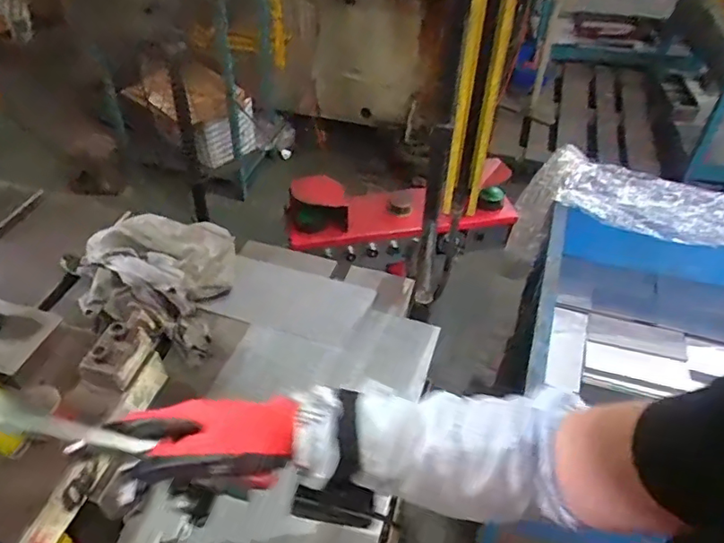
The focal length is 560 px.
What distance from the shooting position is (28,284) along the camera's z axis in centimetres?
100.6

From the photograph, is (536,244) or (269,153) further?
(269,153)

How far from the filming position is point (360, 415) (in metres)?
0.43

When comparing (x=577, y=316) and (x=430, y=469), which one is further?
(x=577, y=316)

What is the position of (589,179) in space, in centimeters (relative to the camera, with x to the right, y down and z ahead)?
(66.3, -26.8, 163.1)

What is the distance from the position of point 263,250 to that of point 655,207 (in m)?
1.23

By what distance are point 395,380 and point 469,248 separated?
796 mm

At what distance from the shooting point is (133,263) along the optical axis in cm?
80.9

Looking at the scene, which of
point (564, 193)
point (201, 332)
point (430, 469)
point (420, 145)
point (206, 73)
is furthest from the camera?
point (420, 145)

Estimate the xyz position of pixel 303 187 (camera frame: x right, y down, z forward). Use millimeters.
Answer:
(-138, -198, 1319)

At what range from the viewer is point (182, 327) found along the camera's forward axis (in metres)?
0.78

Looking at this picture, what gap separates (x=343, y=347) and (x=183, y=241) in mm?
319

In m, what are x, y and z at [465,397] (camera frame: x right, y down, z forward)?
(0.084, 0.102, 0.454)

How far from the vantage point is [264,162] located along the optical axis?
284.7 centimetres

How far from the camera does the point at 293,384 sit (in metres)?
0.73

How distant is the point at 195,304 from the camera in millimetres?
816

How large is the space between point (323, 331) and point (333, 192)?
1.977ft

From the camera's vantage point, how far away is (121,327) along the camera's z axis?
22.66 inches

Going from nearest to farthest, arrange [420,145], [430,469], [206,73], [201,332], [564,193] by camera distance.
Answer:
1. [430,469]
2. [201,332]
3. [564,193]
4. [206,73]
5. [420,145]

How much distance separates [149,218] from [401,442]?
2.062ft

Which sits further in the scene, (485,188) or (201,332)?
(485,188)

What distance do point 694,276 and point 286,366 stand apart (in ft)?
4.91

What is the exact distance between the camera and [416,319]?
84.1cm
